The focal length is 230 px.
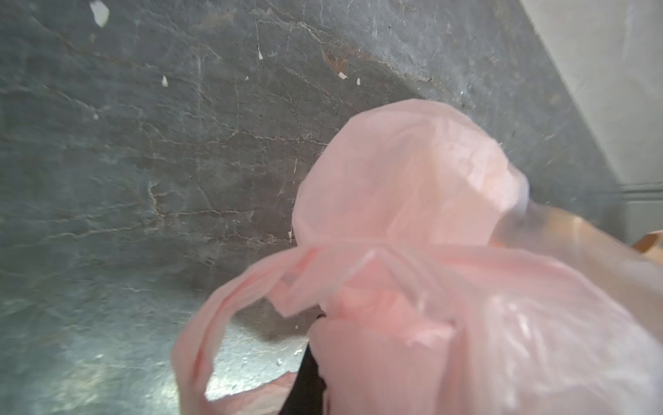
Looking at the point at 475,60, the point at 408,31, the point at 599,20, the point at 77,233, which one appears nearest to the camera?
the point at 77,233

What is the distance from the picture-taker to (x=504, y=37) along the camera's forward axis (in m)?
0.290

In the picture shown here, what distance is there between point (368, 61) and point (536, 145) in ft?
0.990

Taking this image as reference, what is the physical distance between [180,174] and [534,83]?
0.448 metres

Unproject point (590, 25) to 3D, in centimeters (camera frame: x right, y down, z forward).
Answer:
(37.9, -23.4, 33.8)

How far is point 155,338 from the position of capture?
0.112 meters

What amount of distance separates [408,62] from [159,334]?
246mm

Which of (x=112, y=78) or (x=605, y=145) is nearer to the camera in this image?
(x=112, y=78)

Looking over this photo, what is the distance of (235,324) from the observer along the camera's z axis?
0.423ft

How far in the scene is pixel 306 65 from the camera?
0.155 metres

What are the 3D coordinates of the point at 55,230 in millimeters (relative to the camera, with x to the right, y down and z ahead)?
(-115, 13, 97)

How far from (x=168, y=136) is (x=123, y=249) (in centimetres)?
5.4

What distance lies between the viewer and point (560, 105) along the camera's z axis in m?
0.379

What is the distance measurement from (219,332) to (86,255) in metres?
0.068

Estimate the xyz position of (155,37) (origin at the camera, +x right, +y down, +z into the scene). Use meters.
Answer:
(-0.088, -0.074, 0.115)

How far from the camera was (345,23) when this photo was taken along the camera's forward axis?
171mm

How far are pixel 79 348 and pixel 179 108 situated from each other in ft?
0.357

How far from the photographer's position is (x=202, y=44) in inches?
4.93

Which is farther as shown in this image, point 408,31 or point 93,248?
point 408,31

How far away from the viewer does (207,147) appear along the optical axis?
0.125 meters

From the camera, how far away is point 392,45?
0.194m

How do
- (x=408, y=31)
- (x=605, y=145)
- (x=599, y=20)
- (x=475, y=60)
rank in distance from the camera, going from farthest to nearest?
(x=605, y=145)
(x=599, y=20)
(x=475, y=60)
(x=408, y=31)

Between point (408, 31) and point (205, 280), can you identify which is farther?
point (408, 31)
